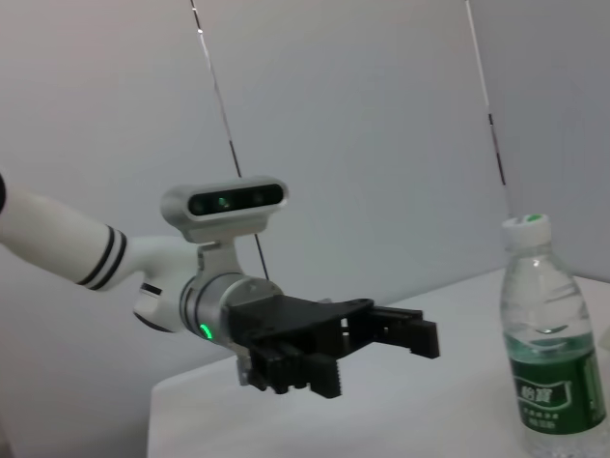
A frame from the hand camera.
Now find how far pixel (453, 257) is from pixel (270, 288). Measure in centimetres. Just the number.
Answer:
56.1
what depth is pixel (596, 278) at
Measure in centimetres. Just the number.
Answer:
79.2
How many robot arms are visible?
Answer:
One robot arm.
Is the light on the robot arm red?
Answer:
No, it's green.
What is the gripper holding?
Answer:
The gripper is empty and isn't holding anything.
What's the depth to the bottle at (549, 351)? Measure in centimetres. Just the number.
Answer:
40.1
